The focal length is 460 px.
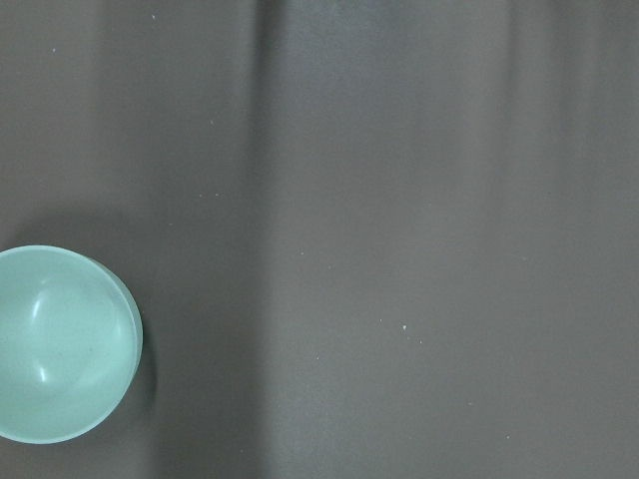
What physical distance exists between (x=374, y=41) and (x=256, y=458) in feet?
1.132

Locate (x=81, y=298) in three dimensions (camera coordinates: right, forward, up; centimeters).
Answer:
(-18.8, 36.2, -4.8)

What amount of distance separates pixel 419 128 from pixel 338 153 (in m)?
0.067

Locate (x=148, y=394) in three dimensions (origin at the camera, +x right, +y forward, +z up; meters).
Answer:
(-0.138, 0.368, -0.125)

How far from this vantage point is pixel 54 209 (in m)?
0.366

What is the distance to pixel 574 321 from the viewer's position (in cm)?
37.0

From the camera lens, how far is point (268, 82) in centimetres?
36.5

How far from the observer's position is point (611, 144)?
0.368 m

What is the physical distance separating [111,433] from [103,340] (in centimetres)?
7.6

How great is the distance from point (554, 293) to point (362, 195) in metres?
0.173

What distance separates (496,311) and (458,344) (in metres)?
0.040

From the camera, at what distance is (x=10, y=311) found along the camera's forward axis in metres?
0.348

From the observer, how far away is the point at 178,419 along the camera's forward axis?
1.207 ft

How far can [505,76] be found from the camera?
0.367m

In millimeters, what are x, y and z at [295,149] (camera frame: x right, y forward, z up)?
(-20, 366, 70)

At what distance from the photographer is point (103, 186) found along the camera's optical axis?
1.198ft

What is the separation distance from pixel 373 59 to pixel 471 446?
319 mm

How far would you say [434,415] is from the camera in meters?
0.369
